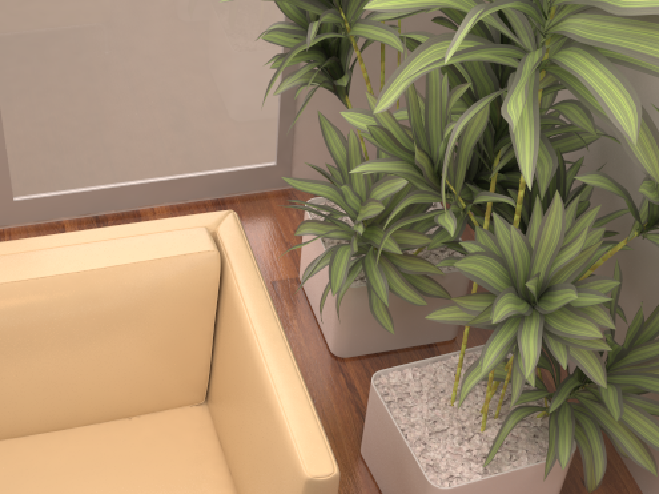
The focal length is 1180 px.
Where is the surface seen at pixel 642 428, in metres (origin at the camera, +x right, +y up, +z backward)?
(0.74, -0.43, -2.84)

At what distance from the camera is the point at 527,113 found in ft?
6.80

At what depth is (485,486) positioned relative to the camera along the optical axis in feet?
9.79

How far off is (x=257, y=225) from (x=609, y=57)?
214 centimetres

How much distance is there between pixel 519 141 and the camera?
2.04 m

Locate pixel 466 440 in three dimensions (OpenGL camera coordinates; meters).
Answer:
(0.36, -0.51, -3.09)

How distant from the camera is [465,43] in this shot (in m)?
2.24

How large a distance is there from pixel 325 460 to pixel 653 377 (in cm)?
90

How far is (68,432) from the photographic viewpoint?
2837 millimetres

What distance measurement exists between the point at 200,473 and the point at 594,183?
1.16 meters

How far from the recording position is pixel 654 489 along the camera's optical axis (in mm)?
3297

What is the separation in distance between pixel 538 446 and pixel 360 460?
54 cm

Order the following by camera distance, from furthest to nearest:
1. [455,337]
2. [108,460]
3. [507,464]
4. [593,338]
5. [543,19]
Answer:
[455,337] → [507,464] → [108,460] → [593,338] → [543,19]

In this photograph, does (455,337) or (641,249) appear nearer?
(641,249)

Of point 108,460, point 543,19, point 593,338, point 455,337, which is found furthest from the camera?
point 455,337

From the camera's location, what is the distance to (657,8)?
1882 mm

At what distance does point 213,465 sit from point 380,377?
0.62 metres

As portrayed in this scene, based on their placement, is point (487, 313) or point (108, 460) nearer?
point (487, 313)

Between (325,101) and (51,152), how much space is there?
0.95 meters

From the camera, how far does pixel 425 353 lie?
3711mm

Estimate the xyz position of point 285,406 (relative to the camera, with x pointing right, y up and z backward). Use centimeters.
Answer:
(-9, -33, -244)

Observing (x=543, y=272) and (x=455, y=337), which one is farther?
(x=455, y=337)

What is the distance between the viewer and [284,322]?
3764 millimetres
